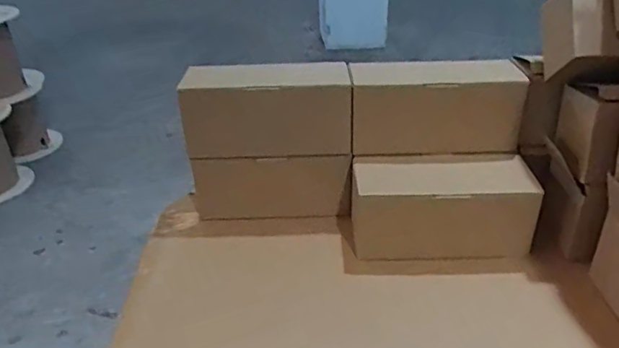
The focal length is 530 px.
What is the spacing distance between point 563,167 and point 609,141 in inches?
3.76

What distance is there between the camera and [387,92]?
2.174ft

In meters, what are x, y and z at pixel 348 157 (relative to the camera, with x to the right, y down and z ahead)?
(0.051, -0.022, 0.705)

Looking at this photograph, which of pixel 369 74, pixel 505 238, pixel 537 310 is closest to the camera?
pixel 537 310

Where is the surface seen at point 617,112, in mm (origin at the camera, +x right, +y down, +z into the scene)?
(326, -65, 561)

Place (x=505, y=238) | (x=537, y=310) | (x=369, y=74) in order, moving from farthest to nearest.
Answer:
(x=369, y=74) → (x=505, y=238) → (x=537, y=310)

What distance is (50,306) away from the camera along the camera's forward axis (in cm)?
173.3

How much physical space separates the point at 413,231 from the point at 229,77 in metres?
0.307

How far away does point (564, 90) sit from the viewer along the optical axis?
0.623 metres

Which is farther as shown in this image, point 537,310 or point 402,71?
point 402,71

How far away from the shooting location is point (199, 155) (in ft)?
2.344

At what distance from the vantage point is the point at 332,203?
0.739 m

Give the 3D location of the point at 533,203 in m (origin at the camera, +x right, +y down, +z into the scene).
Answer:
(0.262, 0.035, 0.619)

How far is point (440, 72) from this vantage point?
2.318 feet

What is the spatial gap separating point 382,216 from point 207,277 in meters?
0.239

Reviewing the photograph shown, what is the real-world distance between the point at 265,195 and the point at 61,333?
122.8 cm

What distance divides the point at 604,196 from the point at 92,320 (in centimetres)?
154.9

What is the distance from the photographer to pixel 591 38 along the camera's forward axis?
0.561 metres

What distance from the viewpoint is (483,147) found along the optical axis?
70.8cm

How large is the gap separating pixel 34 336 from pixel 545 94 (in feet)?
5.363

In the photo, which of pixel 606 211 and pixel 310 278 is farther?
pixel 310 278

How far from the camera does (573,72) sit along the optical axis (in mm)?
600

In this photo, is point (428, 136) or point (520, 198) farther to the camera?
point (428, 136)
